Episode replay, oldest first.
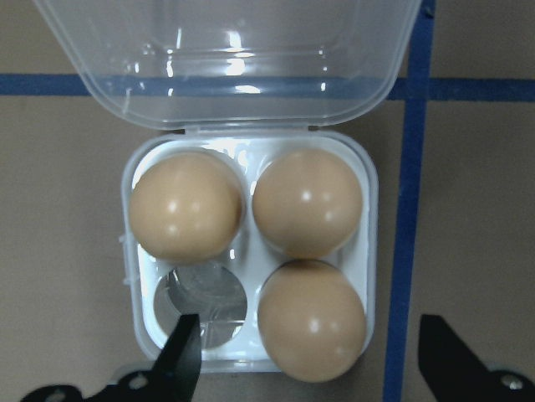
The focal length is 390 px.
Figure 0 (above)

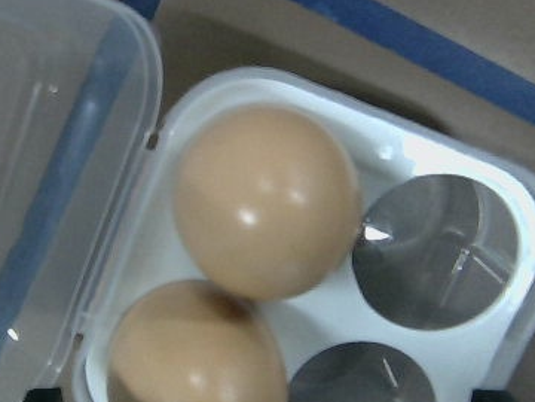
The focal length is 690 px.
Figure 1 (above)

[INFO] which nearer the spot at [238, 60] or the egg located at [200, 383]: The egg located at [200, 383].
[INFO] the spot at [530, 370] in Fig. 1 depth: 22.0cm.
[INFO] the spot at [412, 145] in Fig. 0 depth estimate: 18.3cm.
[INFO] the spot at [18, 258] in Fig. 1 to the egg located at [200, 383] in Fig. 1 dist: 7.4cm.
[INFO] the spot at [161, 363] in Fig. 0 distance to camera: 11.2cm.
